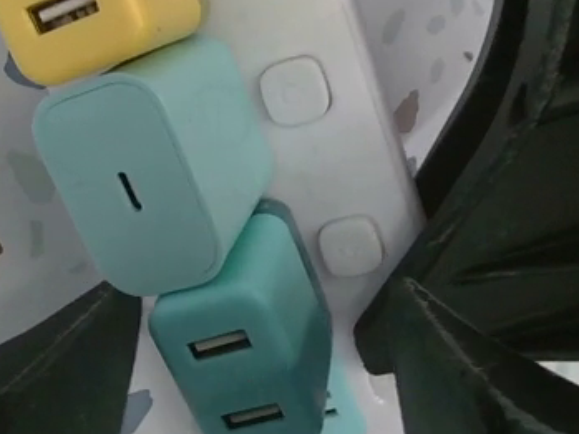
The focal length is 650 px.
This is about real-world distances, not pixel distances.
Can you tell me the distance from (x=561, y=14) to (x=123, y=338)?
107mm

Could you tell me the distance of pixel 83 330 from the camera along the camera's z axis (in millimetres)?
113

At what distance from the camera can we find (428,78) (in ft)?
0.855

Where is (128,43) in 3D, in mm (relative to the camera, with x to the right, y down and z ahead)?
(-25, -27, 101)

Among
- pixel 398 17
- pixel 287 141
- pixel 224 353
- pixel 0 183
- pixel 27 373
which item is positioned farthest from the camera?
pixel 398 17

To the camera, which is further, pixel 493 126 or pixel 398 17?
pixel 398 17

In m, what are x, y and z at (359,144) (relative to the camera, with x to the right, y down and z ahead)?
(0.016, -0.016, 0.143)

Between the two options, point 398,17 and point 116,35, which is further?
point 398,17

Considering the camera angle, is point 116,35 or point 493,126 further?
point 493,126

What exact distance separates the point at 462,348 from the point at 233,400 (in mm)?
48

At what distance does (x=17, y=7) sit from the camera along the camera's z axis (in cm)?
10.0

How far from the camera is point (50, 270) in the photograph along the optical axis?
0.600 feet

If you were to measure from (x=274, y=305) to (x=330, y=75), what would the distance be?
0.051 meters

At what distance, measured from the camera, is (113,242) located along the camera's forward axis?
0.114 metres

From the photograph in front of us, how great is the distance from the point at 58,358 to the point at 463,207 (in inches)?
3.43

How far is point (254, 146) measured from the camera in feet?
0.452

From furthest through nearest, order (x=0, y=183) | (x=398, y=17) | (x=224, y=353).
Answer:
(x=398, y=17) > (x=0, y=183) > (x=224, y=353)

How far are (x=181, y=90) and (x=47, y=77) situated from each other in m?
0.022

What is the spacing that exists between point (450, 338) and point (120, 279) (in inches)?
2.29

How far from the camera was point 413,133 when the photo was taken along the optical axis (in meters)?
0.259

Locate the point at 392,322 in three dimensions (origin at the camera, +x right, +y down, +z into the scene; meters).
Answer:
(0.023, 0.023, 0.146)

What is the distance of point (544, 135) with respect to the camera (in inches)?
5.18

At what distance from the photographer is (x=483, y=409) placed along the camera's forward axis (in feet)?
0.260
